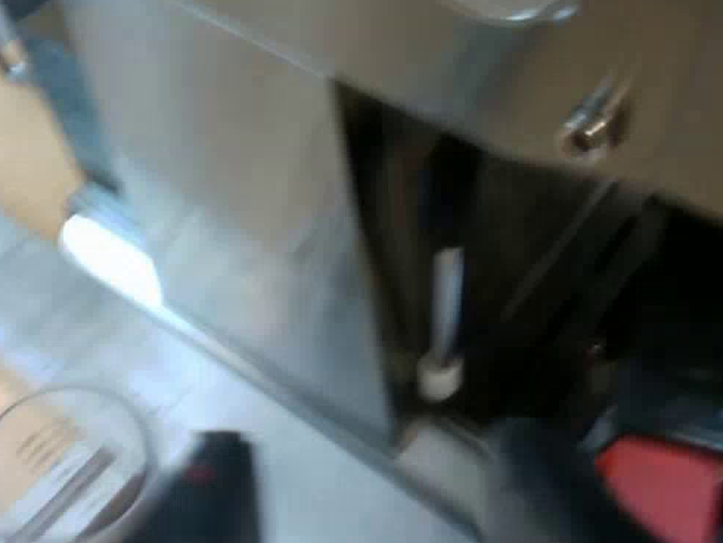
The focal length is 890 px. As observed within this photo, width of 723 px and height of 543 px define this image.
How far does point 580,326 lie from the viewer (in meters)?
0.34

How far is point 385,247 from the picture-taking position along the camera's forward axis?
24.1cm

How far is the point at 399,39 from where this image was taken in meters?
0.18

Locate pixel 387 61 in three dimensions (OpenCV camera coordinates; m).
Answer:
(0.005, -0.043, 0.184)

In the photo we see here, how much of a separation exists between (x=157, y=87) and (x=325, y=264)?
2.68 inches

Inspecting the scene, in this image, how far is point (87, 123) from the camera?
0.32 m

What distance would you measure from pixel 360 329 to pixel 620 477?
0.09 m

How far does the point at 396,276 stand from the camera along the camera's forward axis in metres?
0.25

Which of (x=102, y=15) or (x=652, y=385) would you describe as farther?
(x=652, y=385)

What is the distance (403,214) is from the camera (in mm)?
230

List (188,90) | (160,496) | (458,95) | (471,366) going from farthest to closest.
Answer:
(471,366)
(188,90)
(458,95)
(160,496)

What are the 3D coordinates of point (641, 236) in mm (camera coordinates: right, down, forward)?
(112, -14, 363)

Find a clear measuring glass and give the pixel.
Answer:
(55, 461)

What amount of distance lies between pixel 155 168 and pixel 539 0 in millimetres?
174

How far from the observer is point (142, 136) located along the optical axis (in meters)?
0.28

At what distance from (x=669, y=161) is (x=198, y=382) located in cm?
21.6

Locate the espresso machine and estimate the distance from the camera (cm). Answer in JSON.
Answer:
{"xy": [232, 188], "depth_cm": 26.1}

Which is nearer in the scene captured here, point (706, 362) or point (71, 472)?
point (706, 362)

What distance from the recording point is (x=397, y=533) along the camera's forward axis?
0.29m
